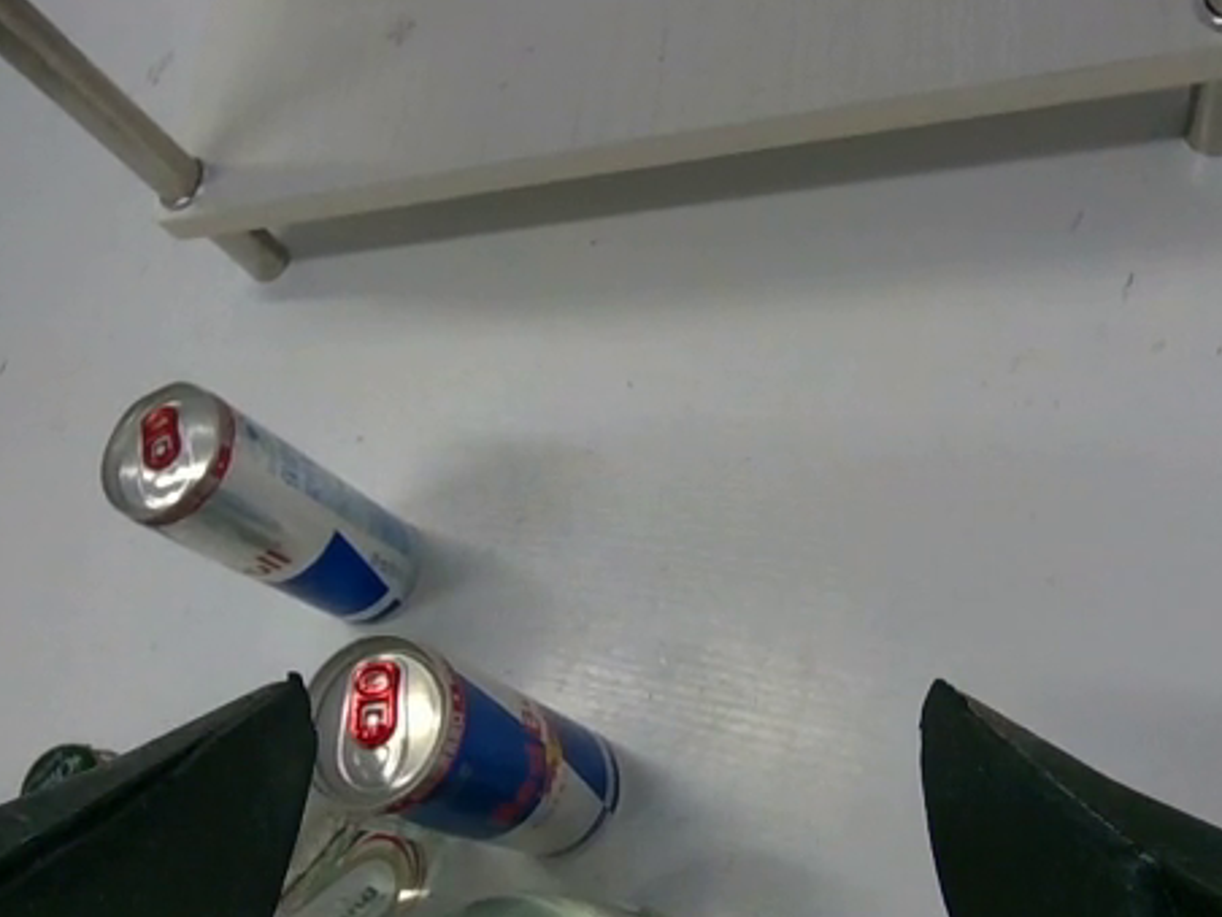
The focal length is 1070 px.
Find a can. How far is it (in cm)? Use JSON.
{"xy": [198, 472], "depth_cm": 35.8}
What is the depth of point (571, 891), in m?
0.406
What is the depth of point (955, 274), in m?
0.433
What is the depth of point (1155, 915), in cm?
7.9
